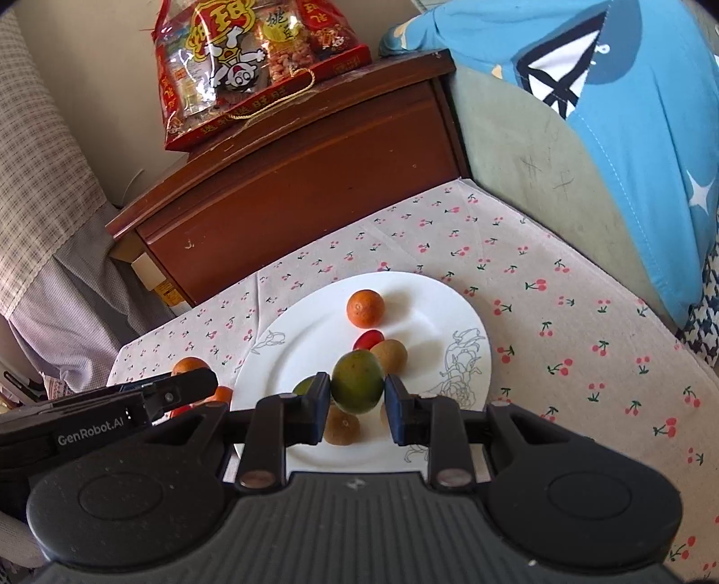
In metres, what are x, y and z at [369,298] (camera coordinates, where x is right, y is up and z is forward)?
(0.011, 0.003, 0.257)

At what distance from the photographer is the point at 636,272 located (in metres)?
0.16

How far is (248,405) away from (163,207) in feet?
0.93

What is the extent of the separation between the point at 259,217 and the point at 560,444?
0.40 metres

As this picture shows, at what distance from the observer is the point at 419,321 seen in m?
0.25

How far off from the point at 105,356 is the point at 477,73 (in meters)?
0.73

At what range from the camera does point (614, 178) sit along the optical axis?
14.6 centimetres

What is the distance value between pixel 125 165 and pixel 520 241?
88.5 cm

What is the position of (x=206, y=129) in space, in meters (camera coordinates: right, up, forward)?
(-0.266, 0.309, 0.501)

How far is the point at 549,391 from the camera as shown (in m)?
0.18

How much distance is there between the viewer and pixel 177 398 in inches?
5.65

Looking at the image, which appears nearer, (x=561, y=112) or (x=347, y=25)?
(x=561, y=112)

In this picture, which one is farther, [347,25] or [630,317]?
[347,25]

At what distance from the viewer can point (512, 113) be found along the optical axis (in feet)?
0.78

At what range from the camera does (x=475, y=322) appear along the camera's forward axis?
22.0cm

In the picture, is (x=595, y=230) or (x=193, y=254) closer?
(x=595, y=230)

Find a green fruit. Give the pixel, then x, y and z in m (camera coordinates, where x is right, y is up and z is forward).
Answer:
(357,382), at (0.001, -0.032, 0.133)

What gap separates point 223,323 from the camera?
0.37 metres
